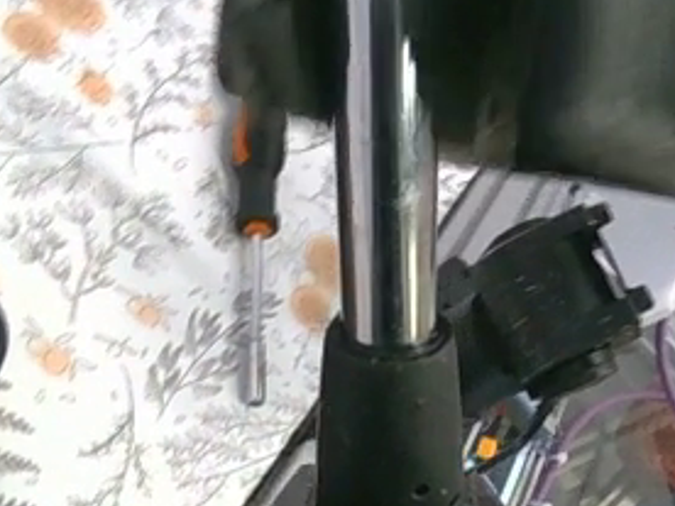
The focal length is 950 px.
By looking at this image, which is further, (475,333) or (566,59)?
(475,333)

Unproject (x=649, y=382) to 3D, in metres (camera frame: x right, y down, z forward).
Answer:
(0.254, 0.105, 0.752)

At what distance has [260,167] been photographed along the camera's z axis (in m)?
0.541

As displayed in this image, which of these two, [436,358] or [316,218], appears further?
[316,218]

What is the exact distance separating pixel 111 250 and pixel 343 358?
39.2 centimetres

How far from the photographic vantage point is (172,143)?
0.543 m

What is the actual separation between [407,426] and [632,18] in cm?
4.8

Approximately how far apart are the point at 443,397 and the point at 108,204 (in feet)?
1.347

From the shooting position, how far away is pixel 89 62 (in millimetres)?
534

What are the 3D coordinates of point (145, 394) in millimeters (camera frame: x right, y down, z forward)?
(-89, 67, 447)

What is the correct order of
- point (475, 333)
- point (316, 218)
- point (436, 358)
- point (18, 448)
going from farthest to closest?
point (316, 218), point (475, 333), point (18, 448), point (436, 358)

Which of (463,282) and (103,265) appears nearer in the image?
(103,265)

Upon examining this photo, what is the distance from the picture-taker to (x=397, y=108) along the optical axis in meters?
0.091

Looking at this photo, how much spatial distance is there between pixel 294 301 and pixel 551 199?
0.991 feet

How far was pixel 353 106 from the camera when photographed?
0.091 metres

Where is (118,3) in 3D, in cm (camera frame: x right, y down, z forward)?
(-12.3, -14.0, 57.3)

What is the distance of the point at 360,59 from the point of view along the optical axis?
88 mm

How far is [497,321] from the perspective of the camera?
1.592ft

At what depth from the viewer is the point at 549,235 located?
474mm

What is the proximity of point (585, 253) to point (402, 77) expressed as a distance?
39.4cm

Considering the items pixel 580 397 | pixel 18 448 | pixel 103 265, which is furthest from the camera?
pixel 580 397

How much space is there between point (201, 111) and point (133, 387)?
0.627 feet

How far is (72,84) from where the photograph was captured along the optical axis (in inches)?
20.39
